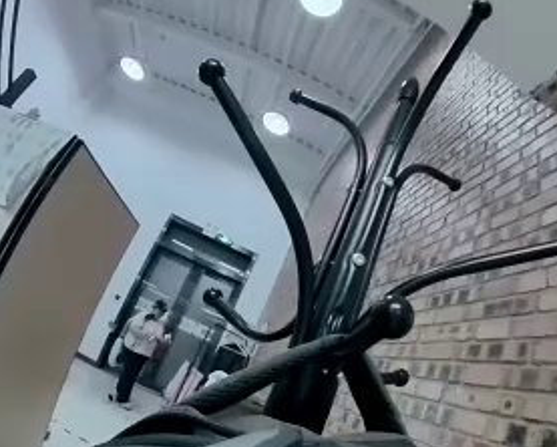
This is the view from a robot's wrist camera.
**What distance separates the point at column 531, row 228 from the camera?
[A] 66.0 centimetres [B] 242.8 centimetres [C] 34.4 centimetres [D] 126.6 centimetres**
[A] 66.0 centimetres

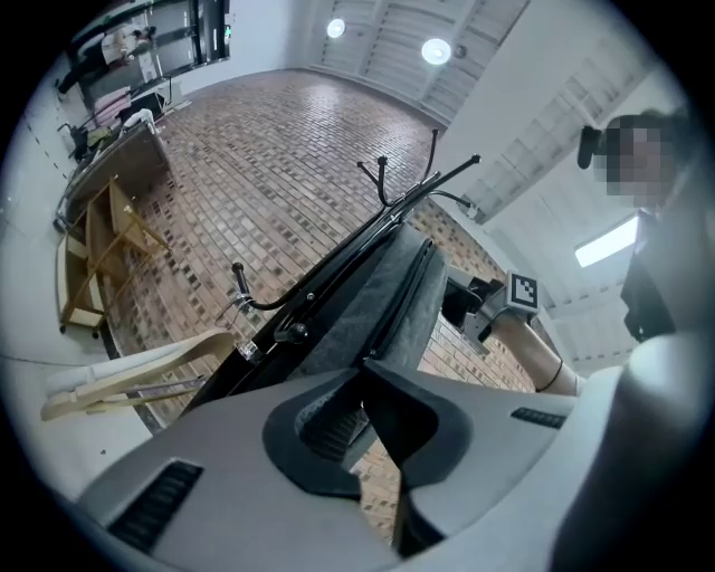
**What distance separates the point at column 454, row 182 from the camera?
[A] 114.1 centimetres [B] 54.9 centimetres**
[A] 114.1 centimetres

